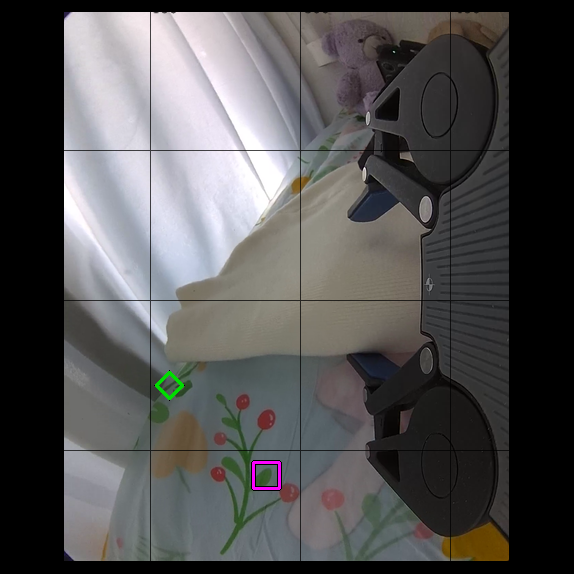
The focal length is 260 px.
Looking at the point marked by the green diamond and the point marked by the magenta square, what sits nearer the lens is the point marked by the magenta square.
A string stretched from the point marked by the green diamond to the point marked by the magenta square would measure 13.9 centimetres.
